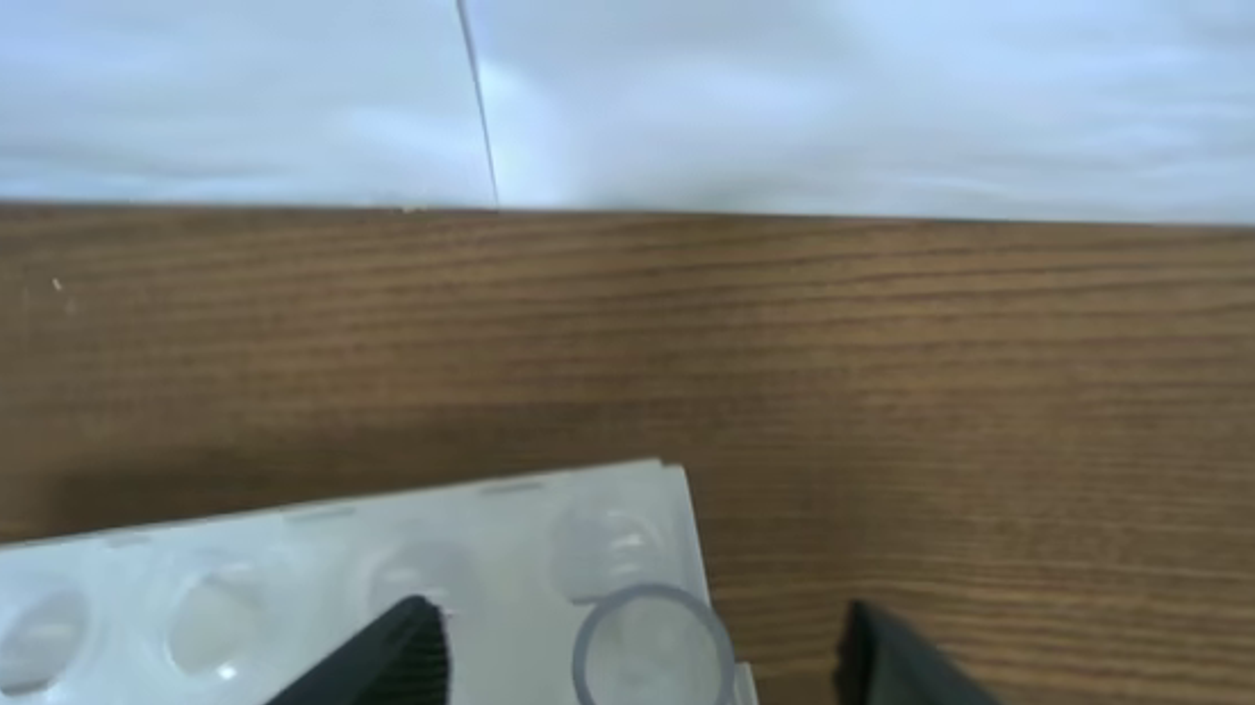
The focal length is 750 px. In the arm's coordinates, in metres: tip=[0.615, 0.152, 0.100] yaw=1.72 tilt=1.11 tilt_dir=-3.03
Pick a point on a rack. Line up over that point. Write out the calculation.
Rack: pixel (258, 660)
Spot straight below the gripper: (644, 667)
Gap right in the picture ≈ -0.058 m
Gap up in the picture ≈ -0.003 m
Picture right, in the arm's axes = (cos(yaw), sin(yaw)) = (cos(1.72), sin(1.72)) = (-0.149, 0.989)
Picture up, in the arm's axes = (-sin(yaw), cos(yaw)) = (-0.989, -0.149)
Move = gap right × picture right + gap up × picture up = -0.058 × (-0.149, 0.989) + (-0.003) × (-0.989, -0.149) = (0.012, -0.057) m
Target = tip + move = (0.615, 0.152) + (0.012, -0.057) = (0.627, 0.095) m
Length of the move = √(0.012² + (-0.057)²) = 0.058 m
Lined up before moving (within 0.02 m)? 0.058 ≥ 0.02, so no
